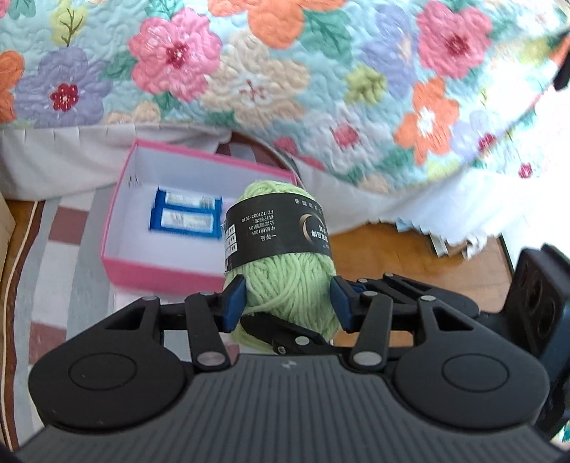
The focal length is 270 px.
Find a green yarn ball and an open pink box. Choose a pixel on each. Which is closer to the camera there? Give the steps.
Green yarn ball: pixel (285, 284), depth ≈ 13.7 cm
Open pink box: pixel (160, 274), depth ≈ 29.2 cm
Depths: 13.7 < 29.2
Answer: green yarn ball
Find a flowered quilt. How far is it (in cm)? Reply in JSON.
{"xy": [249, 71], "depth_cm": 31.5}
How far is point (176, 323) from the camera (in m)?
0.087
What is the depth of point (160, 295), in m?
0.355
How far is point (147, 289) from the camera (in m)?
0.340
